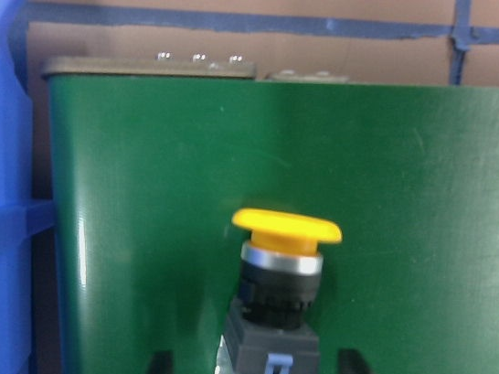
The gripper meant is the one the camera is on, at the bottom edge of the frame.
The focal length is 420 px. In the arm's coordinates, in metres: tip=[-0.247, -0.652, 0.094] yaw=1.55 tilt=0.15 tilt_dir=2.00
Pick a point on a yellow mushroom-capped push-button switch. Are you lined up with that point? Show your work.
Yellow mushroom-capped push-button switch: pixel (290, 233)
Where the gripper would land: (253, 373)
Error right in the image ≈ 0.013 m
Error up in the image ≈ 0.052 m
Image right, in the arm's axes = (cos(yaw), sin(yaw)) = (cos(1.55), sin(1.55)) = (0.021, 1.000)
Image up, in the arm's axes = (-sin(yaw), cos(yaw)) = (-1.000, 0.021)
Move = error right · image right + error up · image up = 0.013 · (0.021, 1.000) + 0.052 · (-1.000, 0.021) = (-0.052, 0.014) m
New position = tip + move = (-0.247, -0.652) + (-0.052, 0.014) = (-0.299, -0.638) m
Length of the move = √((-0.052)² + 0.014²) = 0.054 m
Lined up (within 0.02 m)? 0.054 ≥ 0.02, so no
